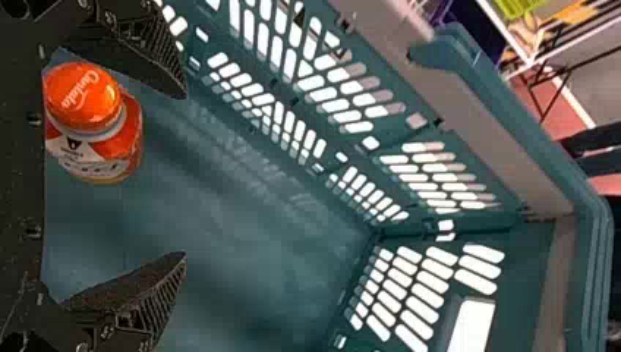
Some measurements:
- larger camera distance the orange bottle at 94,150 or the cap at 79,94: orange bottle
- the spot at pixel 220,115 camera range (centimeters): 35.5
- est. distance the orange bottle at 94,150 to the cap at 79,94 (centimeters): 4.5
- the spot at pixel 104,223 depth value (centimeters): 28.6
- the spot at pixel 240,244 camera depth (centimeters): 33.8
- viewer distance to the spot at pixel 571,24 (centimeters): 153.0
